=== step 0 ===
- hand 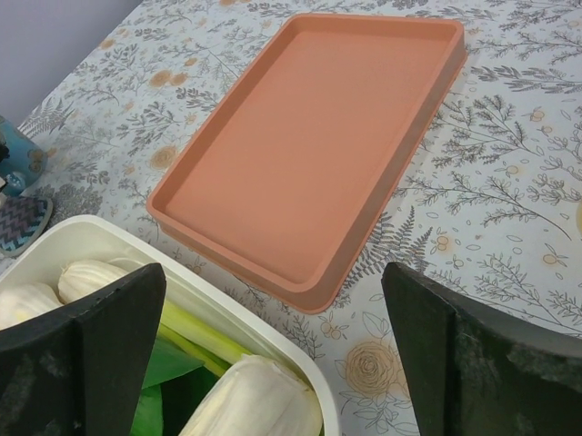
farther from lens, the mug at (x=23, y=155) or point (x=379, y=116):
mug at (x=23, y=155)
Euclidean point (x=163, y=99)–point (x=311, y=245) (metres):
0.370
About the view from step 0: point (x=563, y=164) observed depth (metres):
0.348
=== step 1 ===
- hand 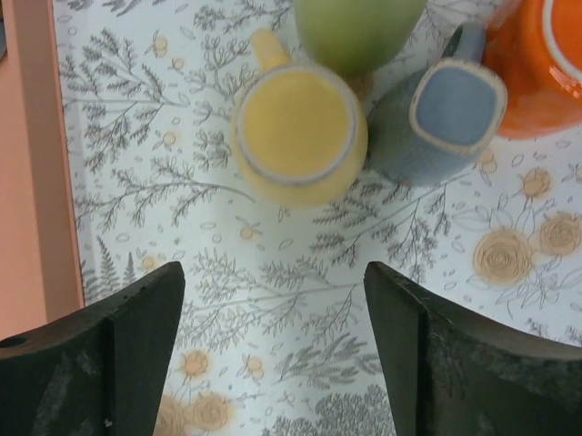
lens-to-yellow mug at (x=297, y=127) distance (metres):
0.178
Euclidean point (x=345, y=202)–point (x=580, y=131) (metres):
0.163
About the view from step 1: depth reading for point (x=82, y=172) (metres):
0.291
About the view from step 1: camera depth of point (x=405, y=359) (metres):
0.108
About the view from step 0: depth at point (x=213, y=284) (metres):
0.391
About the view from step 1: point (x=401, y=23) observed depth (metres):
0.215
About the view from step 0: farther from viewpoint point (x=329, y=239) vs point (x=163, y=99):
point (x=163, y=99)
